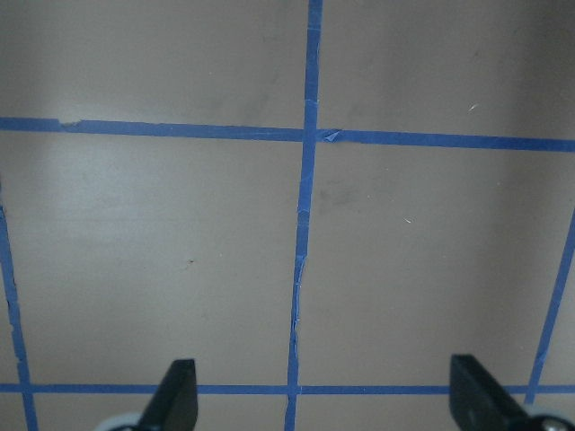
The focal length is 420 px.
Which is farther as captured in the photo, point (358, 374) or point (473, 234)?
point (358, 374)

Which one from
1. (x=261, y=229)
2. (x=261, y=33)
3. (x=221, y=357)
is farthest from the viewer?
(x=221, y=357)

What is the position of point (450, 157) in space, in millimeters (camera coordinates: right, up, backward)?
(130, 48, -336)

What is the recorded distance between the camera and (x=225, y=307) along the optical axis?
365 mm

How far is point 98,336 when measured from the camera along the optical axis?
0.366 m

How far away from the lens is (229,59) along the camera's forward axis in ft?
1.003

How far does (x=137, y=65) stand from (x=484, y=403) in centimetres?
29.7

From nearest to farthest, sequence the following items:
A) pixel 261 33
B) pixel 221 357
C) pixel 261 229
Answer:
pixel 261 33 < pixel 261 229 < pixel 221 357

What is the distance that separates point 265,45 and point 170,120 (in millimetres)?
90

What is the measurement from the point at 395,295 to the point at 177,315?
0.633 feet

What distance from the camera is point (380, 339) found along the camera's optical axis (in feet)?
1.258

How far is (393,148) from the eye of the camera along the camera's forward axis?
13.06 inches

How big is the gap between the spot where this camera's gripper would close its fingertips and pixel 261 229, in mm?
194

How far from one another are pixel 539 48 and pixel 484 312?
226 mm

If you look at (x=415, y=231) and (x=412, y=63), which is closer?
(x=412, y=63)

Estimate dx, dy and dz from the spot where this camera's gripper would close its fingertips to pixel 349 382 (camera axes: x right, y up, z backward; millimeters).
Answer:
(45, -100, -235)

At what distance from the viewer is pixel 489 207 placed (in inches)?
13.81

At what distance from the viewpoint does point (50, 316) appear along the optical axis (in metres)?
0.358

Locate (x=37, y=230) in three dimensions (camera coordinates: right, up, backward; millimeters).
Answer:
(-203, -11, -335)

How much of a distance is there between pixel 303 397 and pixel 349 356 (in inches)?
2.41

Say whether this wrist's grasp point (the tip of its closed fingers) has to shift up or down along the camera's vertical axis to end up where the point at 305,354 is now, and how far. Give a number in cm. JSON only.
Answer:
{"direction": "down", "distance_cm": 6.9}

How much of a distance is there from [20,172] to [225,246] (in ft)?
0.549

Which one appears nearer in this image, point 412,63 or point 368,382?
point 412,63

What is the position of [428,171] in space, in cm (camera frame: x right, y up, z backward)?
(11.3, 3.6, -33.9)

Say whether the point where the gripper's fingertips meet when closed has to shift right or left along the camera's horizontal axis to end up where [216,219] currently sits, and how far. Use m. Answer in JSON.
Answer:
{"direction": "left", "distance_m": 0.071}

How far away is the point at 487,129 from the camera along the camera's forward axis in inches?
13.03

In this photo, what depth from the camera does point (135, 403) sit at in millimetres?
389
